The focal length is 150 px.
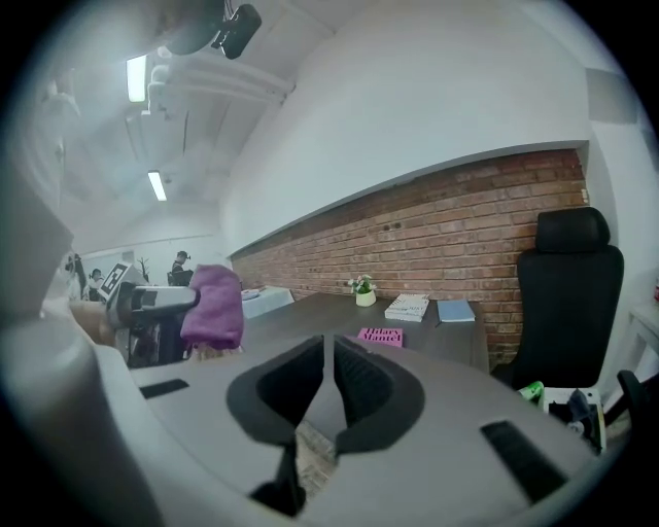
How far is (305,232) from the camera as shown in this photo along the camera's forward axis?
1437 millimetres

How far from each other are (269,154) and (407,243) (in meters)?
1.651

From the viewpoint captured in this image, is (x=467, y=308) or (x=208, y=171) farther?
(x=208, y=171)

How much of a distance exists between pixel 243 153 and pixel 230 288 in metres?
2.827

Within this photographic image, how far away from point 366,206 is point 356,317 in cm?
68.6

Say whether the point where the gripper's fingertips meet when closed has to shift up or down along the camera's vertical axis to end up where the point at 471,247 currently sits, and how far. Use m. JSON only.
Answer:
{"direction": "up", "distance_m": 0.120}

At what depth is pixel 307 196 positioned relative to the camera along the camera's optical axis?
3.707 feet

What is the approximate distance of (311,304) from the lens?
111.1 centimetres

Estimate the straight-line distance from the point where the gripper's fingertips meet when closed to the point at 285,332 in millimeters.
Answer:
720

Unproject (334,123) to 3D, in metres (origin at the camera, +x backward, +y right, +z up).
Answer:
(-0.840, 0.036, 0.930)

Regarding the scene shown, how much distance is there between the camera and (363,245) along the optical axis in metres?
1.025

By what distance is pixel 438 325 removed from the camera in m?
0.528

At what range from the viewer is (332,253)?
1.243 metres

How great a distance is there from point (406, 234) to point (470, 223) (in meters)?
0.338

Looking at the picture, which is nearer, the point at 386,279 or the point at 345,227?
the point at 386,279

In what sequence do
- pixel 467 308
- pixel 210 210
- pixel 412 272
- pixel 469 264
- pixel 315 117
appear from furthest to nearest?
pixel 210 210
pixel 315 117
pixel 412 272
pixel 469 264
pixel 467 308

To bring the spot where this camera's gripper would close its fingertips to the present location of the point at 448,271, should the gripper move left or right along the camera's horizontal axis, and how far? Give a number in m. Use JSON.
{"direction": "right", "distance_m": 0.625}

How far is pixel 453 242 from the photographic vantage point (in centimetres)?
65.2

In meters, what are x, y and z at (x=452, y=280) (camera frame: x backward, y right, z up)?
(-0.676, 0.639, -0.099)

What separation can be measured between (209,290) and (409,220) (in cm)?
90.7

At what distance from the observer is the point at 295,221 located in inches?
52.93

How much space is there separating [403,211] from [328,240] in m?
0.613

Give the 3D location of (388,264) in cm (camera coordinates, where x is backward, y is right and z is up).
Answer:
(-92.1, 36.9, -1.7)

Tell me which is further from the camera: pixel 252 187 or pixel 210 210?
pixel 210 210

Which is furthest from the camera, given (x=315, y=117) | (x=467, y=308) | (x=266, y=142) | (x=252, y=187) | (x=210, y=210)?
(x=210, y=210)

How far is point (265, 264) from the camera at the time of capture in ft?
7.237

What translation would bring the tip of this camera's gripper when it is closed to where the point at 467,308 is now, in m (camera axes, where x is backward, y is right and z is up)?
(-0.442, 0.637, -0.160)
